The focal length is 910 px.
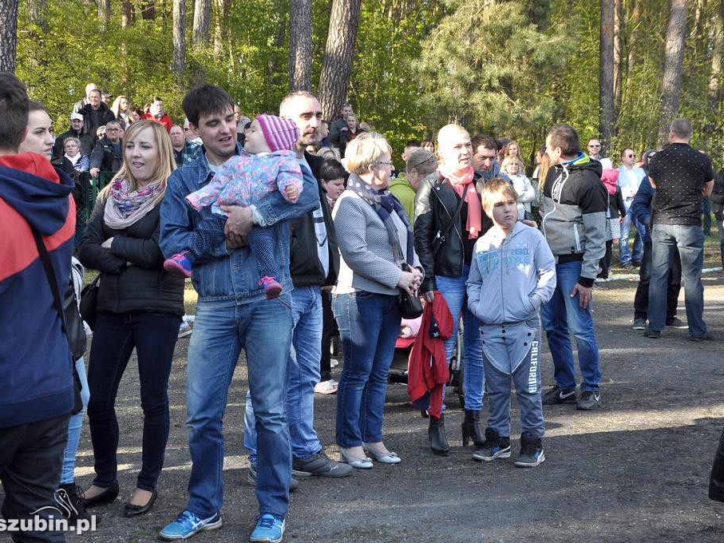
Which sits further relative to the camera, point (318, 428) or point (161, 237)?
point (318, 428)

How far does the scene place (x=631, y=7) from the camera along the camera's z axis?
38916 millimetres

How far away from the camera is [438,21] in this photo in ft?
123

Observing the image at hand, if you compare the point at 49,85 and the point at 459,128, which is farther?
the point at 49,85

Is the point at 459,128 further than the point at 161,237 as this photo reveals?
Yes

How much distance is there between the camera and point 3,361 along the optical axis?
9.79ft

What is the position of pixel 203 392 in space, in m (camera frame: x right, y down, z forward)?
(-0.79, 0.60, 4.56)

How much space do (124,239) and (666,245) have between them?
7291 mm

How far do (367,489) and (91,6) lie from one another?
20.5 metres

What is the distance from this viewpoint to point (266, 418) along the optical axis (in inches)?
180

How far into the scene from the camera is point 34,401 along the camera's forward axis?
9.95ft

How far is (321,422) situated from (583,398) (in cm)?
218

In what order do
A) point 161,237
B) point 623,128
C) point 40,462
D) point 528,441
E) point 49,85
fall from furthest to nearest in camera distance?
point 623,128
point 49,85
point 528,441
point 161,237
point 40,462

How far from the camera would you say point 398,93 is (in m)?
29.4

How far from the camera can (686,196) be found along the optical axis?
10153 millimetres

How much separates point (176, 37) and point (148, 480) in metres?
17.6

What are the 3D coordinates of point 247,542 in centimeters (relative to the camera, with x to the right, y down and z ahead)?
(-58, 137, 462)

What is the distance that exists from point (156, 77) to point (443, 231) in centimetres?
1570

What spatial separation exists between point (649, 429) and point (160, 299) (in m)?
3.92

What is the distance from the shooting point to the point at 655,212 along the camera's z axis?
10.5 meters

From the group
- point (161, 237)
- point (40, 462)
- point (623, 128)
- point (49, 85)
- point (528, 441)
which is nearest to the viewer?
point (40, 462)

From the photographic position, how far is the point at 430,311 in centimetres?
620

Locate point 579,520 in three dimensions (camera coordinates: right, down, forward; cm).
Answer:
(118, 135, 495)
